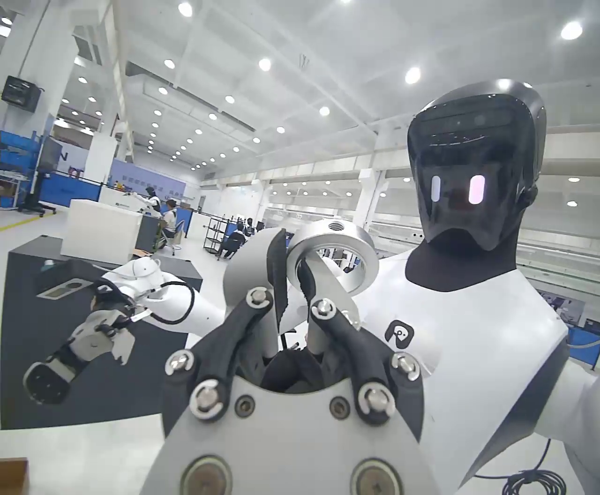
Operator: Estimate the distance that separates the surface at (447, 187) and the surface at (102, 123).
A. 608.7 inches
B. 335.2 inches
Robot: B.
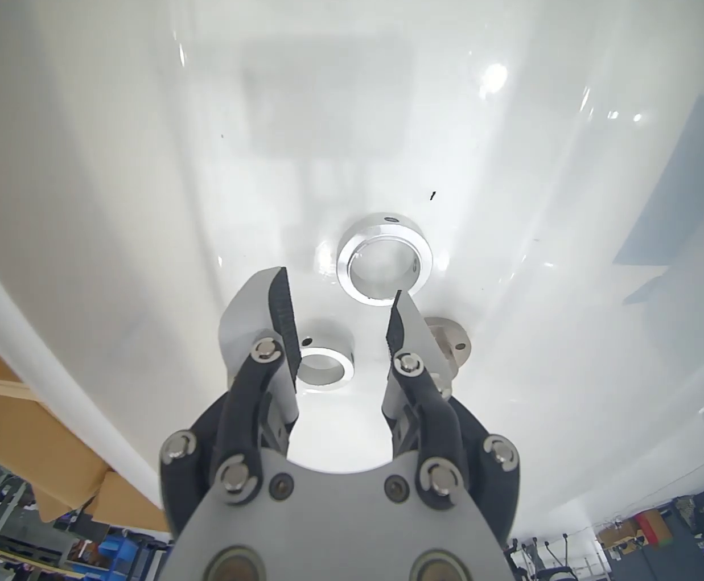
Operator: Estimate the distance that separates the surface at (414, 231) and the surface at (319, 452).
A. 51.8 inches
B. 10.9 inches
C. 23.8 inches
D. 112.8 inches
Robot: B.
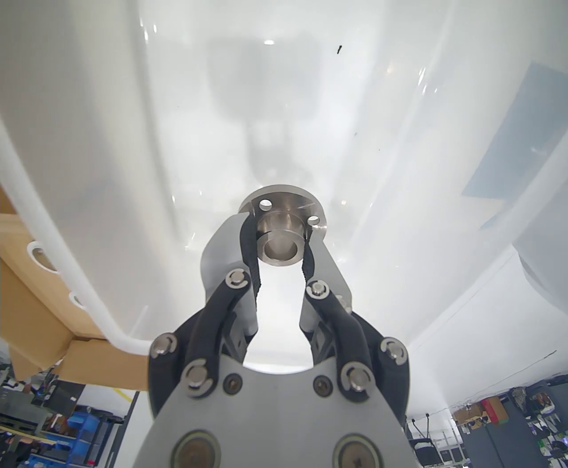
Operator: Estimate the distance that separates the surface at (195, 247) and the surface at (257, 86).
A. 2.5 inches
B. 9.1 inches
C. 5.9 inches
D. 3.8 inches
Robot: C.
